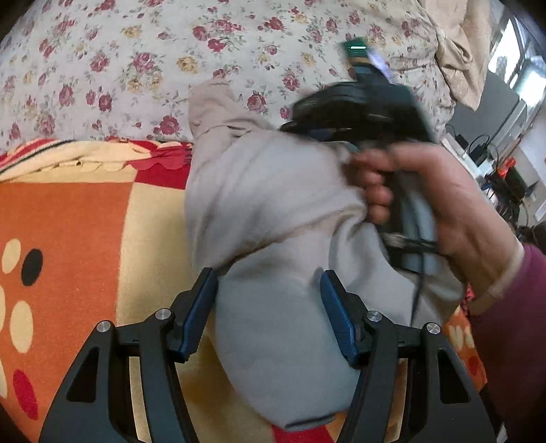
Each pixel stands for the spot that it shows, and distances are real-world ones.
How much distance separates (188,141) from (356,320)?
0.846 ft

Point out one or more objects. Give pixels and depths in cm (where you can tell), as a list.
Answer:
- beige-grey garment (264, 212)
- tan cloth (459, 59)
- floral sheet (132, 66): 16.2 cm

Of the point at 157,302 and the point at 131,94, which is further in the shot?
the point at 131,94

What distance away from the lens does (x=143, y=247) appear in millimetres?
140

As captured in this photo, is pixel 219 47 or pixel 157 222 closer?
pixel 157 222

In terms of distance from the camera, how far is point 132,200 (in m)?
0.165

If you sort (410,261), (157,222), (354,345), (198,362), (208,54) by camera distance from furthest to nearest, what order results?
(208,54), (157,222), (410,261), (198,362), (354,345)

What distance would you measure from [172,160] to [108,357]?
8.76 inches

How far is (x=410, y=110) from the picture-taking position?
10.9 cm

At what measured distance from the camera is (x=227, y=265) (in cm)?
11.8

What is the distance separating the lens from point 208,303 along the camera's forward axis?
0.095 meters

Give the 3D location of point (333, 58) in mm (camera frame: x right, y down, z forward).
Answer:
(101, -269, 269)

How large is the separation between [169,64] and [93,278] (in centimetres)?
23.9

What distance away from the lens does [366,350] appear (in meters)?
0.061

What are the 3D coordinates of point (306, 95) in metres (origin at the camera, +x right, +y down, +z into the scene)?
(0.048, -0.181, 0.267)

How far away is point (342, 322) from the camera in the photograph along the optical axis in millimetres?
77

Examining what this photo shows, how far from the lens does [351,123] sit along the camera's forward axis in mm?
138

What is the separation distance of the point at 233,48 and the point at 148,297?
0.290 m
